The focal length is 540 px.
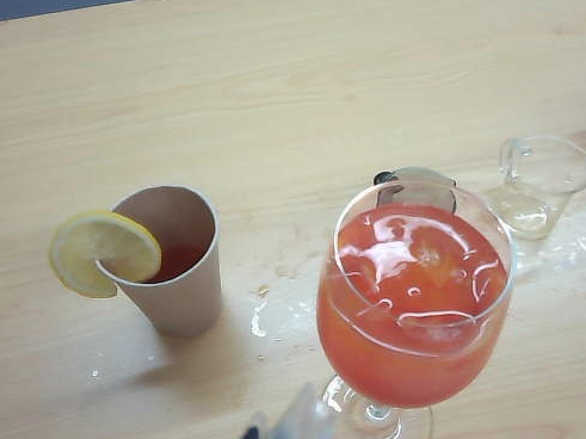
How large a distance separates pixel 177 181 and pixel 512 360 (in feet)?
1.007

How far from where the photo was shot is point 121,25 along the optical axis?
62.4 centimetres

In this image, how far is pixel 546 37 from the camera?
23.06 inches

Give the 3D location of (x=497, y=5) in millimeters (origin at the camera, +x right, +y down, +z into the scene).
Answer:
(235, -247, 624)

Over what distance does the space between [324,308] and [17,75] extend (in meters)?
0.503

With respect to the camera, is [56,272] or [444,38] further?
[444,38]

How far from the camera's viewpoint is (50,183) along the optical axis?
1.593ft

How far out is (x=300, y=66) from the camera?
1.873 feet

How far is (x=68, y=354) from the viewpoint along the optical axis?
1.271ft

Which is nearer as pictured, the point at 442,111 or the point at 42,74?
the point at 442,111

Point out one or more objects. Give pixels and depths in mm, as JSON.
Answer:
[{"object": "full goblet", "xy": [414, 302], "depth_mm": 198}]

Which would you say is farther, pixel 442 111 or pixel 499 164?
pixel 442 111

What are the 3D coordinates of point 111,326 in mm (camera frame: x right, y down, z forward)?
(-132, 78, 400)

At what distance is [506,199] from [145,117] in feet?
1.123

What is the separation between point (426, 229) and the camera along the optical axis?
216 millimetres

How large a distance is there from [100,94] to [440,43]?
0.358 metres

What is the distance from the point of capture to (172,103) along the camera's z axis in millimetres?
542

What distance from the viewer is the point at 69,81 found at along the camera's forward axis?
0.566m
